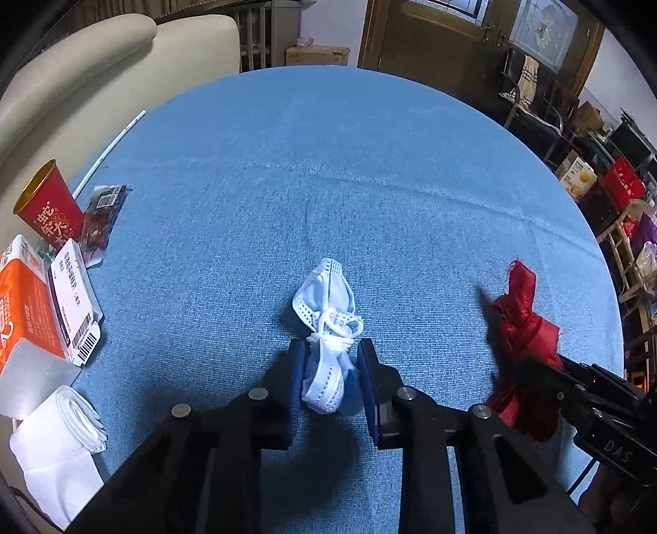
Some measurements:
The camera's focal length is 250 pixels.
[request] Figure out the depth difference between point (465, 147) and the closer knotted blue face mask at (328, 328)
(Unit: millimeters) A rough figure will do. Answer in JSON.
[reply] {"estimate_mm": 149}
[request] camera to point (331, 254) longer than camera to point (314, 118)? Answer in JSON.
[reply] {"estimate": false}
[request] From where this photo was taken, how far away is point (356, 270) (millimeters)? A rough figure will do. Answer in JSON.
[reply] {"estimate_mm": 164}
